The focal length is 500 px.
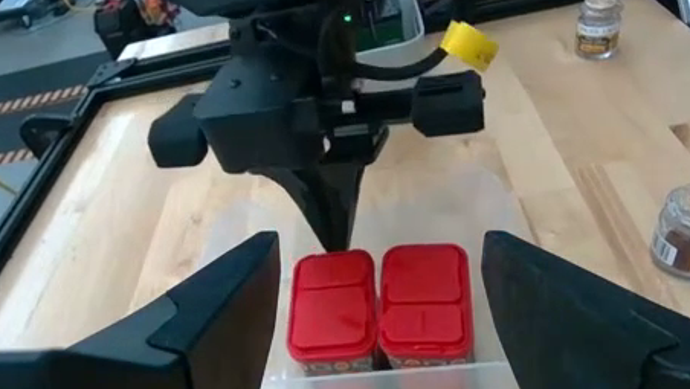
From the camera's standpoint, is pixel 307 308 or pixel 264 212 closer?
pixel 307 308

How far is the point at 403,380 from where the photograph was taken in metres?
0.25

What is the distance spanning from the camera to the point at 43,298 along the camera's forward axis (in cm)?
43.8

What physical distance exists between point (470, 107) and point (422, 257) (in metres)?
0.09

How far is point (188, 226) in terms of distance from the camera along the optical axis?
0.47 metres

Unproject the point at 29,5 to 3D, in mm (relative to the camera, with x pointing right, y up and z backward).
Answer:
(-2463, 1478, -3709)

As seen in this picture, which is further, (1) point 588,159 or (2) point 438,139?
(2) point 438,139

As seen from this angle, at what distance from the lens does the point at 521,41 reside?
0.57 m

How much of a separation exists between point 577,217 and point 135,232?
15.50 inches

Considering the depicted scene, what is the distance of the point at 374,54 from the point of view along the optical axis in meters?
0.46

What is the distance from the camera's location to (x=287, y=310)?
1.238 ft

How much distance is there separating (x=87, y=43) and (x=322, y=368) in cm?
362.5

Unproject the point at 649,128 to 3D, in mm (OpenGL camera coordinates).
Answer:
(264, 57, -431)

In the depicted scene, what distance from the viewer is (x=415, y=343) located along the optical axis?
0.24 meters

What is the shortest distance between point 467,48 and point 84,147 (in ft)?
1.87

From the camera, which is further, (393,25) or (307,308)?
(393,25)

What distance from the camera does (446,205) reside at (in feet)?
1.38

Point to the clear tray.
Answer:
[481, 386]
